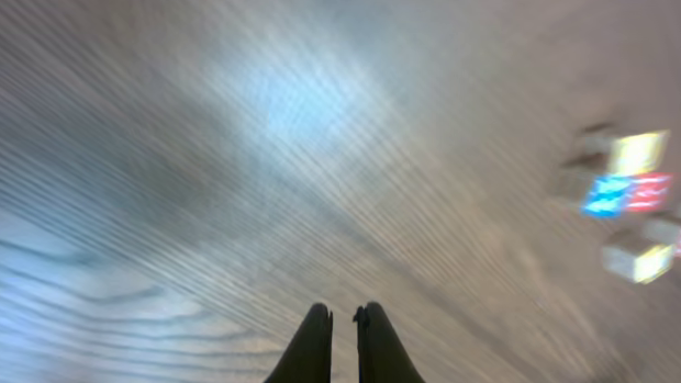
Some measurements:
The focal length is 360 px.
1. Can you measure the spot at 420,306 to the spot at 48,276?
1) 6 inches
2) 9 inches
2
2. Can you measure the spot at 390,334 to the spot at 88,257?
1) 3 inches
2) 7 inches
3) 2 inches
4) 4 inches
2
3. Can you measure the spot at 241,289 to the spot at 127,89?
1) 22 inches
2) 2 inches
3) 5 inches
4) 10 inches
3
4. Is the spot at 241,289 nearer to the point the photo was taken from than the spot at 88,257?
1) Yes
2) No
2
5. Please tell me whether the spot at 420,306 or the spot at 127,89 is farther from the camera.
1) the spot at 127,89
2) the spot at 420,306
2
6. Quick one: the spot at 223,316 or the spot at 48,276, which is farther out from the camera?
1) the spot at 223,316
2) the spot at 48,276
1
7. What is the depth value of the spot at 390,334?
1) 3 inches
2) 5 inches
1
